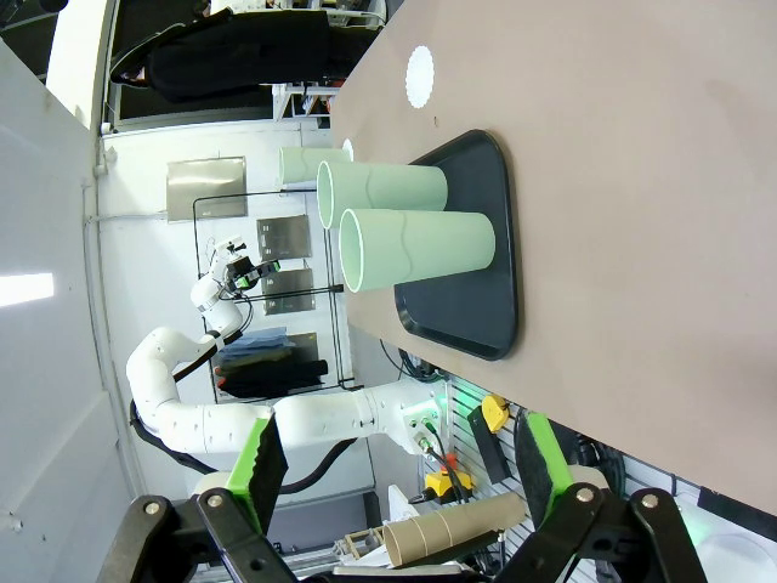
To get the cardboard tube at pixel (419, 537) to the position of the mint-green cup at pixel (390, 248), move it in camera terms 4.7 cm to the left, 43.2 cm up and 22.3 cm back.
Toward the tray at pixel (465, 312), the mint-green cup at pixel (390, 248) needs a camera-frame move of 9.6 cm to the right, 6.5 cm down and 13.4 cm forward.
